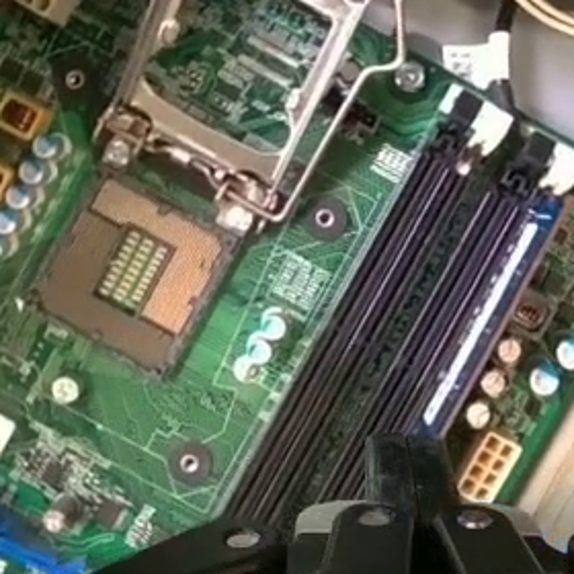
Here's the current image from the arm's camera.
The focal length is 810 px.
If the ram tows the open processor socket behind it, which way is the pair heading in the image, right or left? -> Right
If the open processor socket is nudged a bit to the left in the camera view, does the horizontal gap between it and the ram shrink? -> No
